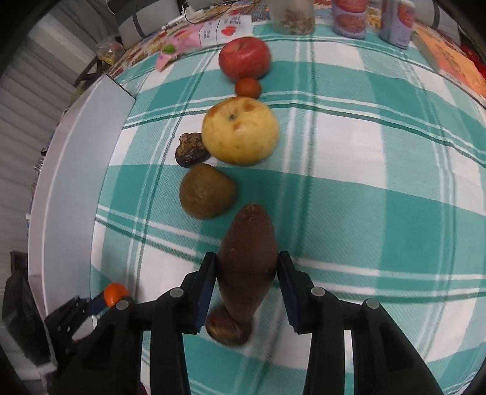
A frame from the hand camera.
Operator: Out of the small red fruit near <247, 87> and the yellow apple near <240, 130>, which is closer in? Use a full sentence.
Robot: For the small red fruit near <247, 87> versus the yellow apple near <240, 130>, closer to the camera is the yellow apple.
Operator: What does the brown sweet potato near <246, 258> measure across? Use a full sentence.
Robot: The brown sweet potato near <246, 258> has a width of 4 cm.
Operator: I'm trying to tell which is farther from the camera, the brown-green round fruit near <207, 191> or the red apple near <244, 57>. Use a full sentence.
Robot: Of the brown-green round fruit near <207, 191> and the red apple near <244, 57>, the more remote from the camera is the red apple.
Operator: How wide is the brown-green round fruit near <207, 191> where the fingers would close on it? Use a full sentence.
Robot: The brown-green round fruit near <207, 191> has a width of 5 cm.
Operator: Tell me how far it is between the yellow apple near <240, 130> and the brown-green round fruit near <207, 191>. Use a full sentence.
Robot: The yellow apple near <240, 130> and the brown-green round fruit near <207, 191> sit about 5 cm from each other.
